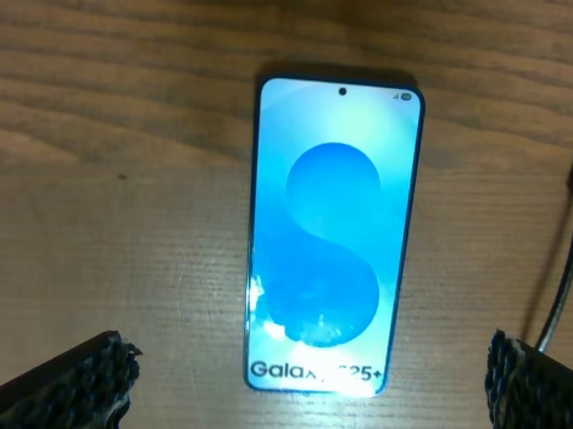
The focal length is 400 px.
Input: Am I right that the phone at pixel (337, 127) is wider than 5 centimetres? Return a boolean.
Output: True
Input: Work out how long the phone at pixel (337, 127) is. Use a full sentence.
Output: The true length of the phone at pixel (337, 127), not its pixel size, is 15.4 centimetres.
